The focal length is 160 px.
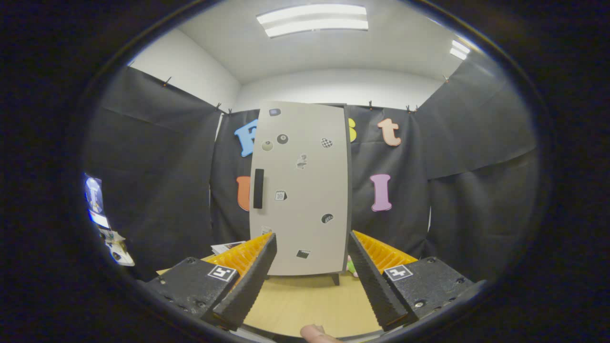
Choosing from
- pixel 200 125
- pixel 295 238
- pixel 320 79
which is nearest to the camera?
pixel 295 238

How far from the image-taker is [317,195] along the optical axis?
569 millimetres

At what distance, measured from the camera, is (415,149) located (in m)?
1.097

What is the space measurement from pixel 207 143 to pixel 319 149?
1.097 metres

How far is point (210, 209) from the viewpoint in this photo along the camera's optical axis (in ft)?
3.663

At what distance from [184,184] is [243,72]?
2216 millimetres

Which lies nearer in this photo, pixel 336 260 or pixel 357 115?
pixel 336 260

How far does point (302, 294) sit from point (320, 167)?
625 mm

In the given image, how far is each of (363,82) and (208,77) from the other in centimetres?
216.1

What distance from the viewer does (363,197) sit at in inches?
44.51

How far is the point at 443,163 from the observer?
83.0 cm

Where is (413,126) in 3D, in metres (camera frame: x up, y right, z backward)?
(0.536, 0.942, -1.125)

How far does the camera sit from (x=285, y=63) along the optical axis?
1.738 metres

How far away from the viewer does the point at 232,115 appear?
4.373 feet

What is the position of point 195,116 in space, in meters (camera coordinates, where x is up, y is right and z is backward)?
(0.598, -0.981, -0.973)

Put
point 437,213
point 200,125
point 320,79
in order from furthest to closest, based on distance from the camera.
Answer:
1. point 320,79
2. point 200,125
3. point 437,213

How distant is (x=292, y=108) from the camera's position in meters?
0.596

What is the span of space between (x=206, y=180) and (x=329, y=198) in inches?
42.40

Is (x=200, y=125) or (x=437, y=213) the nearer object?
(x=437, y=213)

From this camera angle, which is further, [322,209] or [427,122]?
[427,122]

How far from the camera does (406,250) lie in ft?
3.300

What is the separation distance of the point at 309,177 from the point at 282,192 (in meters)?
0.115

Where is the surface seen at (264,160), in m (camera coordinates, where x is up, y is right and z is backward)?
(0.073, -0.166, -0.552)
